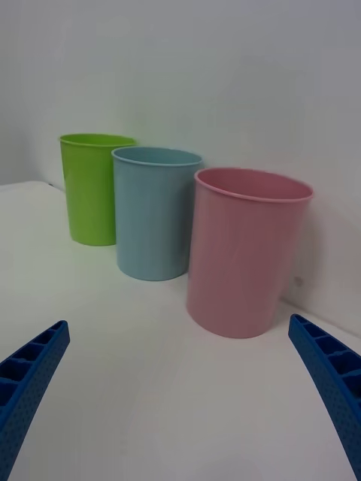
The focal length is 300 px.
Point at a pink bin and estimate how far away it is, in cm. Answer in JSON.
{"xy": [244, 237], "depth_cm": 37.0}
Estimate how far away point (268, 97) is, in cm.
45.9
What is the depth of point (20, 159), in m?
1.139
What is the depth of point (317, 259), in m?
0.482
